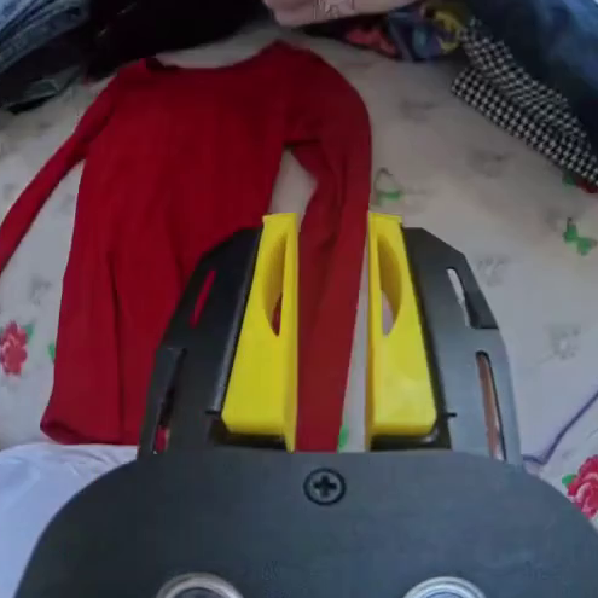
camera range to the surface at 483,45 (centimetres) = 30.2
far object the red long sleeve seen at 190,176 vs the surface at 550,38 = red long sleeve seen at 190,176
distance from camera to the surface at 87,219 (centimetres) = 43.7
the surface at 429,138 range from camera (centimetres) = 39.4
the surface at 388,134 depth (from camera) (centimetres) = 40.3
true distance the surface at 429,138 to the red long sleeve seen at 190,176 (centimetres) = 33.1
range to the surface at 192,106 (centimetres) = 44.8
